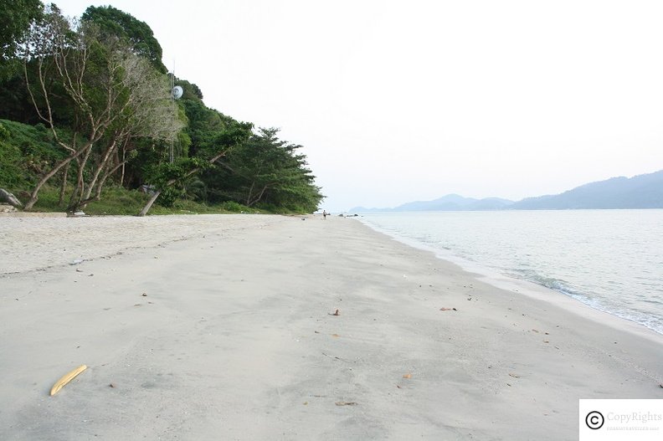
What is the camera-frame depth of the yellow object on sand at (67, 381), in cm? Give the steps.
Edges: (49, 395), (86, 365)
Physical size across the line of sight ≈ 28.3 cm
Apparent size = √((86 - 49)² + (395 - 365)²) = 48 px
Focal length ≈ 360 px
Distance = focal length · physical size / apparent size = 360 · 28.3 / 48 = 212.2 cm
